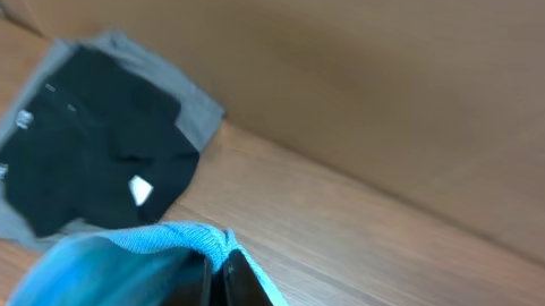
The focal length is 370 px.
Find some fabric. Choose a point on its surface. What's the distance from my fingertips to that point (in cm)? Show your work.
Where the fingertips would meet: at (216, 265), depth: about 9.5 cm
Fabric: at (98, 135), depth: about 45.8 cm
Forward = object depth - fingertip depth = 45.8 - 9.5 = 36.3 cm
Right of the fingertips: about -15.1 cm
Down from the fingertips: about -3.3 cm
Straight-line distance = sqrt(forward^2 + right^2 + down^2) = sqrt(36.3^2 + (-15.1)^2 + (-3.3)^2) = 39.5 cm
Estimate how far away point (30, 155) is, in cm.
45.0
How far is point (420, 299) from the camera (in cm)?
51.2
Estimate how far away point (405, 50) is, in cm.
36.1
